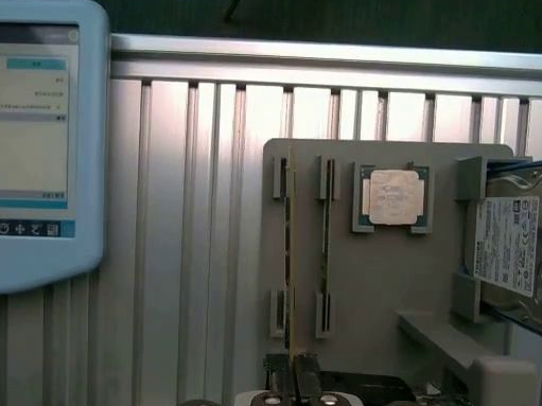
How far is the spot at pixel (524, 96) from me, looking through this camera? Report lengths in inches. 14.2
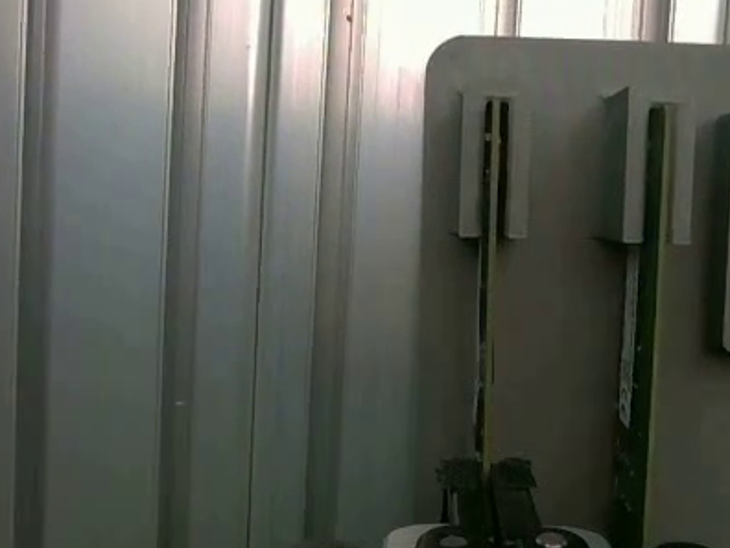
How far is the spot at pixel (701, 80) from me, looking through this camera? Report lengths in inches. 6.8
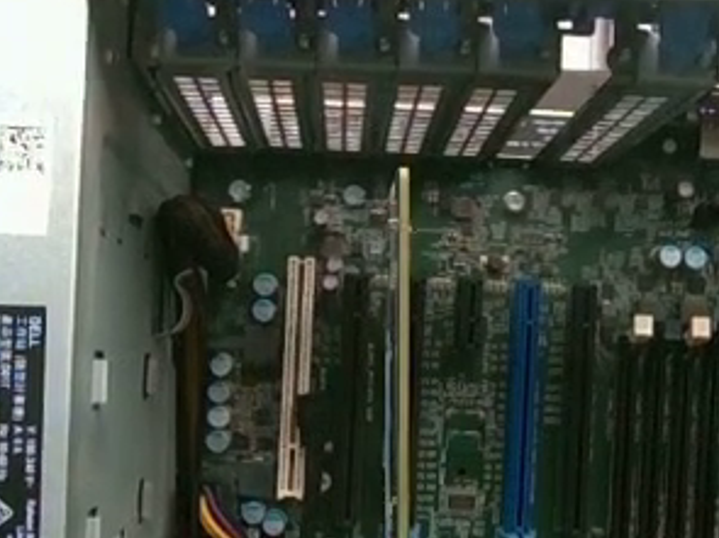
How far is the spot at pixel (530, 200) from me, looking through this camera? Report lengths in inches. 14.0
